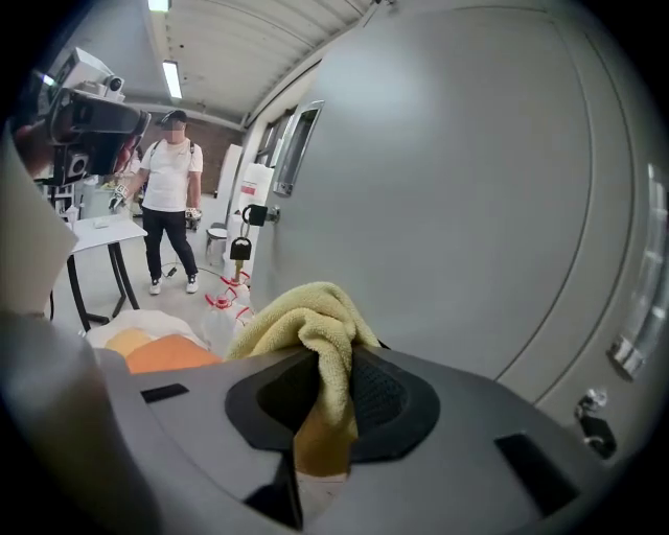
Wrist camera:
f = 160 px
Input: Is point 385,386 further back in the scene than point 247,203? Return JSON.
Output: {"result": false}
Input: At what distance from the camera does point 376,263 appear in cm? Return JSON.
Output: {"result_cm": 9.6}
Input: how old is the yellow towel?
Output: can't tell from the photo
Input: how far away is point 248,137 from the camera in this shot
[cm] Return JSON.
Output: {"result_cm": 263.4}
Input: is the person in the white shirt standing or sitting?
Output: standing
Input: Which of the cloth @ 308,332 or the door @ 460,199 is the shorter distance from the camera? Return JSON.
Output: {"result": "door"}
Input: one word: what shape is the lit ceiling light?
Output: rectangular
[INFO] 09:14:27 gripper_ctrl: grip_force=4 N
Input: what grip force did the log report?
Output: The log reported a grip force of 4 N.
